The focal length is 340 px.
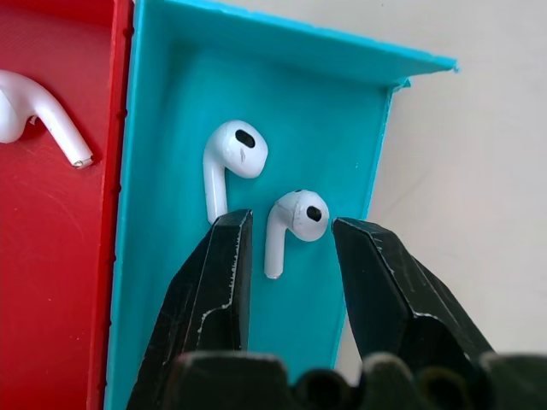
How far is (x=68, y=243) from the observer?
0.337ft

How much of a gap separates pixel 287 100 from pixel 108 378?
0.09 metres

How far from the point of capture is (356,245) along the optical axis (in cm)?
9.1

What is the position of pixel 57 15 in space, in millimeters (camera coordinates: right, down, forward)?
(-57, -51, 90)

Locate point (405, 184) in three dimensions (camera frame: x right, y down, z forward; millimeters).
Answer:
(47, -7, 117)

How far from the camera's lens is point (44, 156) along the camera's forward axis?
97 millimetres

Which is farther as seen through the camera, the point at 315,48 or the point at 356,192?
the point at 356,192

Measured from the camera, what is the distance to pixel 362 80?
107 mm

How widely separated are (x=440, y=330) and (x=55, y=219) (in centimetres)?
10.5

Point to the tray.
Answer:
(147, 256)

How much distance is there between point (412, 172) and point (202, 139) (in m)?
0.07

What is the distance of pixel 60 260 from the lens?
4.07 inches

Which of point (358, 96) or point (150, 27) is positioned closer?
point (150, 27)

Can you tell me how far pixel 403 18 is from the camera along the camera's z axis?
0.350 feet

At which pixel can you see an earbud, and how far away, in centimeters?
[297,213], 10.4 centimeters

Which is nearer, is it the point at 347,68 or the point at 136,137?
the point at 136,137

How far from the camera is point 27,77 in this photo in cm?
9.1

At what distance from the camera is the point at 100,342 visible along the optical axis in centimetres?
7.8

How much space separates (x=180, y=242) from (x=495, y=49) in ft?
0.41
